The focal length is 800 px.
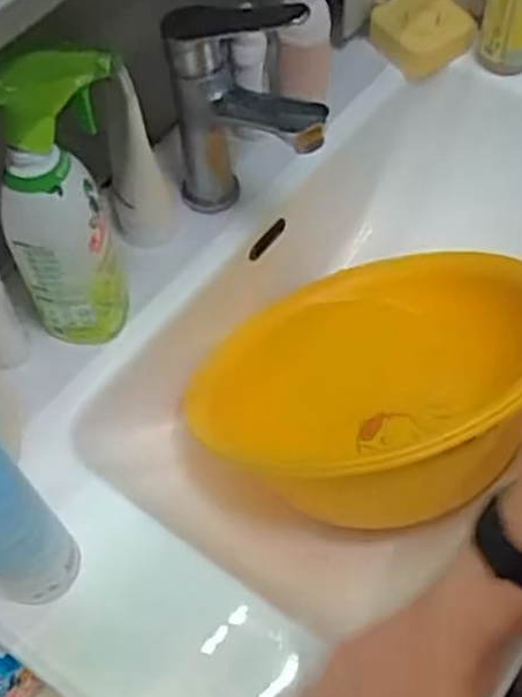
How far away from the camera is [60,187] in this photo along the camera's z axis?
0.539 meters

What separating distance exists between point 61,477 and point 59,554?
0.236 ft

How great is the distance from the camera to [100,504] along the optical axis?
1.892ft

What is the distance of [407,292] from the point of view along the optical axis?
769 millimetres

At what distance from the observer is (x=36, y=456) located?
0.583 metres

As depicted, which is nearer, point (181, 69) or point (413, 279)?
point (181, 69)

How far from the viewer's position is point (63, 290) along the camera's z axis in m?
0.602

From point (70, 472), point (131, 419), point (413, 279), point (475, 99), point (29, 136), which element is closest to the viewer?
point (29, 136)

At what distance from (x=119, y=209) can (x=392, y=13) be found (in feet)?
1.181

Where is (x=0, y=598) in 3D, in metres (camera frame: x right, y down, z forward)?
(-0.180, 0.172, 0.535)

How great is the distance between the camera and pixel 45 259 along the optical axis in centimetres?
57.4

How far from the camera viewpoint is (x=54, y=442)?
1.993 ft

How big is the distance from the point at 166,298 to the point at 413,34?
37.3cm

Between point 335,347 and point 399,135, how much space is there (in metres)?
0.253

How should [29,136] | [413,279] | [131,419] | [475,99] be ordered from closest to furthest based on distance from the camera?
1. [29,136]
2. [131,419]
3. [413,279]
4. [475,99]

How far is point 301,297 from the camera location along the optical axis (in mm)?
807

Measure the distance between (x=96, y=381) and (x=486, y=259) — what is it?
0.360 m

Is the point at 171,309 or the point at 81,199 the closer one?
the point at 81,199

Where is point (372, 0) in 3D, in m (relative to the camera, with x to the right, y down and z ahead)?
(0.110, -0.339, 0.829)

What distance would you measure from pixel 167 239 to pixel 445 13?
0.380 meters

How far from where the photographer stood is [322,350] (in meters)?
0.793

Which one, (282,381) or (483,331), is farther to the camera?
(282,381)

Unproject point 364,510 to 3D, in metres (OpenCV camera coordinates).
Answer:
(0.084, 0.131, 0.636)
